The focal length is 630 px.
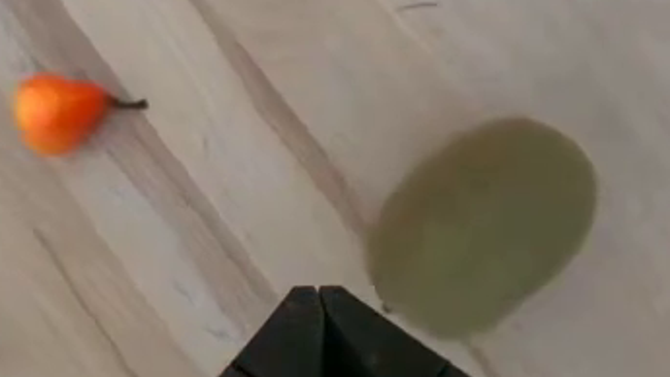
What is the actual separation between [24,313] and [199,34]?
0.143 metres

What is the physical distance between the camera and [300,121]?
0.758 ft

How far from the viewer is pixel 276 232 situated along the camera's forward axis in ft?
0.771

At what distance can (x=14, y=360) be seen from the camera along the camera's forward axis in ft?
0.863

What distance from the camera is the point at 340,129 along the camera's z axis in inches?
8.98

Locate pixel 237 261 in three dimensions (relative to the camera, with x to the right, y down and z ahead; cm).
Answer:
(-3.8, 2.8, 23.9)

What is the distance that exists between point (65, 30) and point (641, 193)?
220 millimetres

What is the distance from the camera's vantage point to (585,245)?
215mm

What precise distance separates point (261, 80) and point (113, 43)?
0.212 feet

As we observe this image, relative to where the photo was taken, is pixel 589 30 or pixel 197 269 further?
pixel 197 269

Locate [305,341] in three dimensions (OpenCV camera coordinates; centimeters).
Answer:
(-0.4, 2.0, 8.1)

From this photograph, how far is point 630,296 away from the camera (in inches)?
8.39

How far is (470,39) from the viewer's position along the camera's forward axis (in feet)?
0.715

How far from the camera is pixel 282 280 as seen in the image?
236 mm

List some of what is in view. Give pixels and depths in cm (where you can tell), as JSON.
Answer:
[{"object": "small orange fruit", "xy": [61, 113], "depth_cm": 22.2}, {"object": "brown-green kiwi", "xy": [484, 226]}]

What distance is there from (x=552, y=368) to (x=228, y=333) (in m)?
0.116

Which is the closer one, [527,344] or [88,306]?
[527,344]
